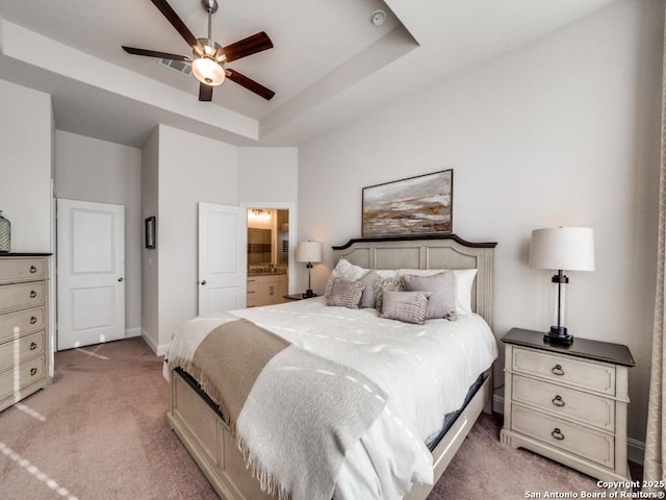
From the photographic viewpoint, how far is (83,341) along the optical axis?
4012mm

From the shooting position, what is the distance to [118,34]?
2549 millimetres

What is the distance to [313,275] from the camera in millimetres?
4250

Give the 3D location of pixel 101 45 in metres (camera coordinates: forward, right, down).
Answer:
(2.69, -2.14, -1.89)

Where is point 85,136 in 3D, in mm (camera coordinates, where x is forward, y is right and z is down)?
(4102, -3491, -1595)

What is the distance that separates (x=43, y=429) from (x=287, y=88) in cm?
377

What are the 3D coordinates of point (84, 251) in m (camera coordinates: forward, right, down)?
(4.04, -3.46, 0.02)

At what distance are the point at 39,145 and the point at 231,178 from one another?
208 centimetres

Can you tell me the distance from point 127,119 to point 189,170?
86 cm

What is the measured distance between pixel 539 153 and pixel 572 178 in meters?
0.31

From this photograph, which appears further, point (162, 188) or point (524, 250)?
point (162, 188)

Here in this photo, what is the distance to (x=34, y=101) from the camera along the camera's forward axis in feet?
9.43

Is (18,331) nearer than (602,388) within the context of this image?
No

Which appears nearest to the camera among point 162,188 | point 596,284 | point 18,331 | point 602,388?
point 602,388

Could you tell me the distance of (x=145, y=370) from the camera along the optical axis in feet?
10.5

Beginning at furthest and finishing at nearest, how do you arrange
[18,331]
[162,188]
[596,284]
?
[162,188] > [18,331] > [596,284]

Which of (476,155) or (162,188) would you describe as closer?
(476,155)

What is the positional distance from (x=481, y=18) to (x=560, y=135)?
104 cm

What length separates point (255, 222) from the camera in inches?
246

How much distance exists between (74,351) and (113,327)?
1.75ft

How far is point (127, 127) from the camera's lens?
3.78 metres

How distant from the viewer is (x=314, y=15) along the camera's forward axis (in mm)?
2340

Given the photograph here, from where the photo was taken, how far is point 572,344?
1901 mm
